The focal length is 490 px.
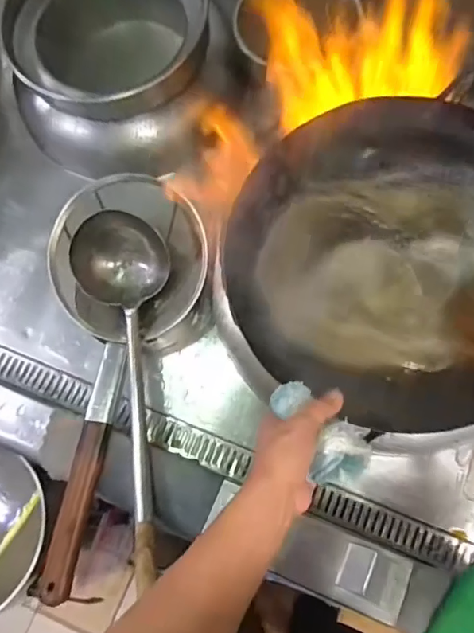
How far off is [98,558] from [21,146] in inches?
34.76

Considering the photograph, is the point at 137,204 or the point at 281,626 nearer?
the point at 281,626

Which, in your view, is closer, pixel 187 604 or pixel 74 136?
pixel 187 604

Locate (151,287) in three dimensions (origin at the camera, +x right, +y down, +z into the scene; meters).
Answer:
(-0.124, -0.042, 0.732)

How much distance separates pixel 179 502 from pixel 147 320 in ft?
0.85

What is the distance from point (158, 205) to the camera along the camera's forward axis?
0.75 meters

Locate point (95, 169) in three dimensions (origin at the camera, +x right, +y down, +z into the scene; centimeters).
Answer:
(-23.6, -24.6, 85.6)

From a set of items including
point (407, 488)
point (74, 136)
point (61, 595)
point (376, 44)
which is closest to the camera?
point (61, 595)

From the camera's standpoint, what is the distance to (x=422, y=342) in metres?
0.64

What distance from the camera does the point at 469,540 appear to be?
2.063 feet

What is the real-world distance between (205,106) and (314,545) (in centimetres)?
69.4

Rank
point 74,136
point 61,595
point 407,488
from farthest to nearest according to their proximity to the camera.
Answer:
point 74,136 > point 407,488 > point 61,595

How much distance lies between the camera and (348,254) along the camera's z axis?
0.68 meters

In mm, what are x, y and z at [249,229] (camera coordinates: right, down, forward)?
(17, -109, 624)

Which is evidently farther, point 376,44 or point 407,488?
point 407,488

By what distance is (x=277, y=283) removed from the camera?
642 millimetres

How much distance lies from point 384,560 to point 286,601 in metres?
0.15

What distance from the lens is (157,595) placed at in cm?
37.7

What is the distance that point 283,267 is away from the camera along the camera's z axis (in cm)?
64.8

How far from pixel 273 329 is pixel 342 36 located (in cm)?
37.8

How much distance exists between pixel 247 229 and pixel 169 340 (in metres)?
0.24

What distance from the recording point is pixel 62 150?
33.84 inches

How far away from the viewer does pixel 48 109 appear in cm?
82.7
